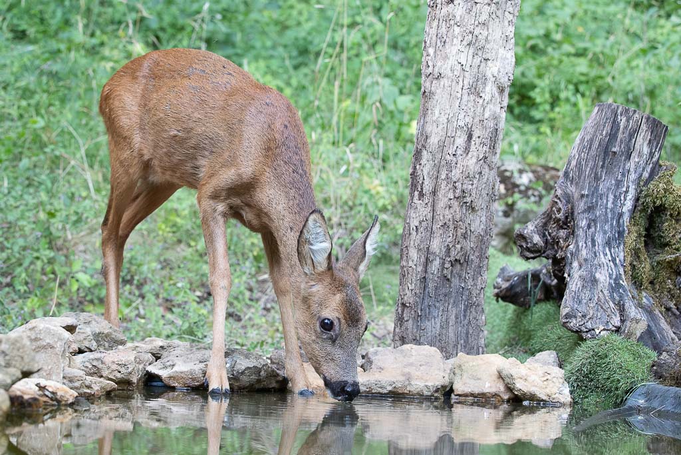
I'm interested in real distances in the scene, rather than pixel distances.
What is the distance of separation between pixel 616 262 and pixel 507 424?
107 inches

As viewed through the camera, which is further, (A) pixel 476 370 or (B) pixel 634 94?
(B) pixel 634 94

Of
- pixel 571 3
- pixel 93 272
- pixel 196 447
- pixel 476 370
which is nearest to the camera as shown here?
pixel 196 447

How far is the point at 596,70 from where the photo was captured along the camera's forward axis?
24.3 m

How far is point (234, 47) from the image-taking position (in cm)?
2517

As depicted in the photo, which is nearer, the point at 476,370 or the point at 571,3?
the point at 476,370

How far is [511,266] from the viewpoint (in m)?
16.2

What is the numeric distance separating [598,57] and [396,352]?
14.7 meters

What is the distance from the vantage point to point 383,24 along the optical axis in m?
21.7

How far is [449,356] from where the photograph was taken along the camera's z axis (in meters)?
12.2

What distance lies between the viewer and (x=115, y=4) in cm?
2556

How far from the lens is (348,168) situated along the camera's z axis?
19.1 metres

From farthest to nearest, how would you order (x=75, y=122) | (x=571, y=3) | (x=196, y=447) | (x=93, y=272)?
1. (x=571, y=3)
2. (x=75, y=122)
3. (x=93, y=272)
4. (x=196, y=447)

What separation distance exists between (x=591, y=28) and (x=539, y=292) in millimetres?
13774

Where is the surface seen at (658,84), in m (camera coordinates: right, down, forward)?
(4.31, -1.94, 22.78)

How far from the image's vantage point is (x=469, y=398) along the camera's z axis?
1133 cm

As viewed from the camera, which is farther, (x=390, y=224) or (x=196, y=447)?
(x=390, y=224)

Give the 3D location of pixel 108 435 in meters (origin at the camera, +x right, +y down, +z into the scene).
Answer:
(-1.04, 0.93, 7.56)

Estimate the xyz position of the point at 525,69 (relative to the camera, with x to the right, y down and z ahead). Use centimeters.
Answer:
(279, -238, 2537)

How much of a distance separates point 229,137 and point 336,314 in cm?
208

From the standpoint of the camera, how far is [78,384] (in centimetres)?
966

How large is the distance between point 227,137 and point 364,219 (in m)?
6.82

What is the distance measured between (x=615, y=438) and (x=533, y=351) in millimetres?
4659
